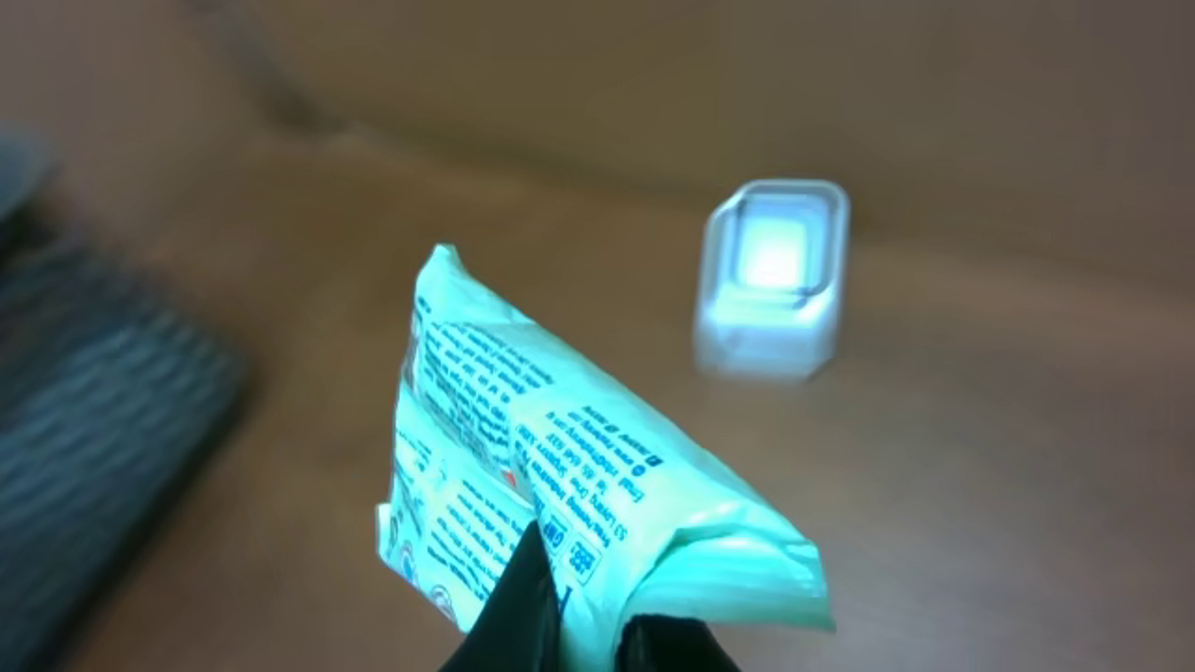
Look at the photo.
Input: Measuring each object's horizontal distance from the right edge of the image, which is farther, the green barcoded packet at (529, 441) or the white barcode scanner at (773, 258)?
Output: The green barcoded packet.
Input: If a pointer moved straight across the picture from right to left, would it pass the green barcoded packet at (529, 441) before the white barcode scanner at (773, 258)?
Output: No.
